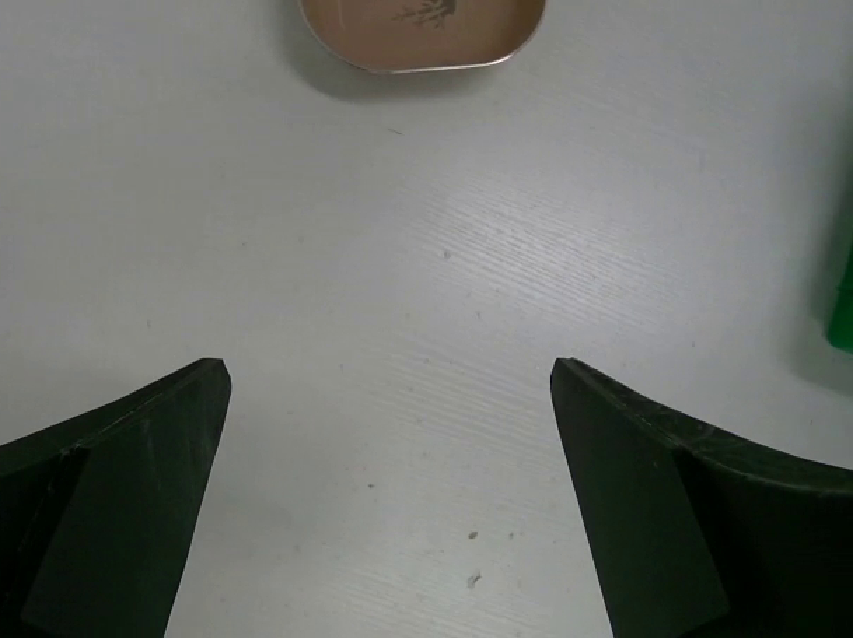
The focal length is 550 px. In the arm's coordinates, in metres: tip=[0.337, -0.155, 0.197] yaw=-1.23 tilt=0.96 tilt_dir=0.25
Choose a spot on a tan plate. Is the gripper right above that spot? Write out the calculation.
Tan plate: at (391, 18)
Going straight down, the gripper lands at: (360, 357)
Offset right in the picture ≈ 0.019 m
Offset up in the picture ≈ 0.206 m
Picture right, in the arm's axes = (cos(yaw), sin(yaw)) = (cos(-1.23), sin(-1.23)) = (0.334, -0.942)
Picture up, in the arm's axes = (-sin(yaw), cos(yaw)) = (0.942, 0.334)
Move = offset right * picture right + offset up * picture up = 0.019 * (0.334, -0.942) + 0.206 * (0.942, 0.334) = (0.200, 0.051) m
Target = tip + move = (0.337, -0.155) + (0.200, 0.051) = (0.537, -0.104) m
Distance to move = sqrt(0.200^2 + 0.051^2) = 0.206 m
Lined up (within 0.02 m)? 0.206 >= 0.02, so no
